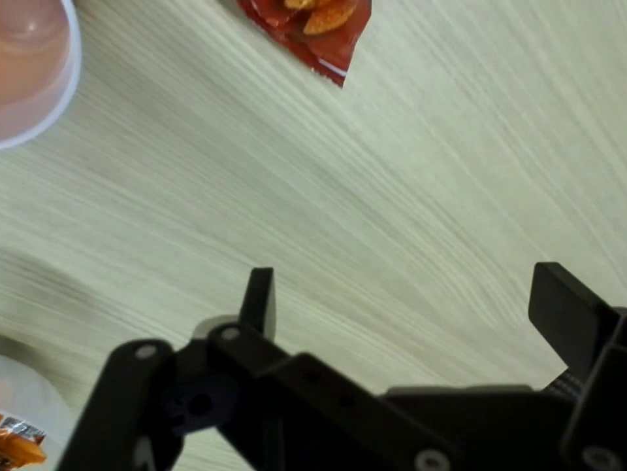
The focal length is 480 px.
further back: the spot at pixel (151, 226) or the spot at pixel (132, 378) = spot at pixel (151, 226)
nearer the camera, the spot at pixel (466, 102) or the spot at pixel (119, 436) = spot at pixel (119, 436)
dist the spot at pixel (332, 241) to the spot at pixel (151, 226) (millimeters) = 150
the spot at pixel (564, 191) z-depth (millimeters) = 464
